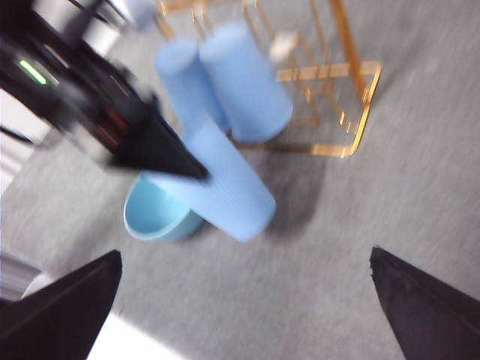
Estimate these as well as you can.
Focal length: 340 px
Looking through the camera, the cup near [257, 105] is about 37 centimetres away.
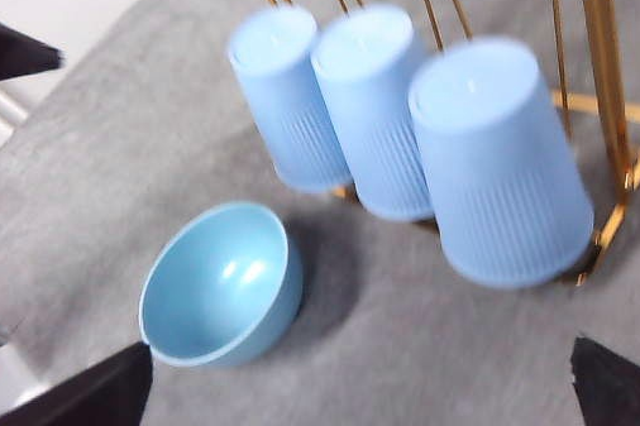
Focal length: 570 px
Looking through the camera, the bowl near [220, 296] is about 43 centimetres away.
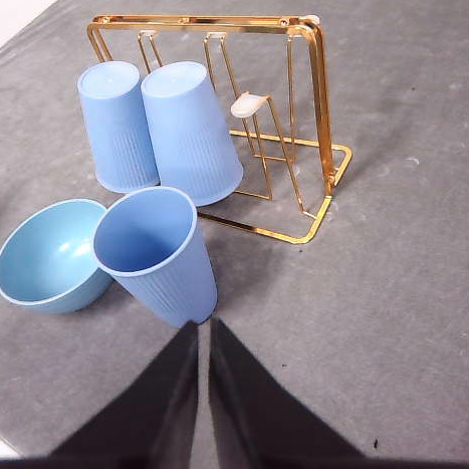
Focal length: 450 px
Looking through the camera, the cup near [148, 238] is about 37 centimetres away.
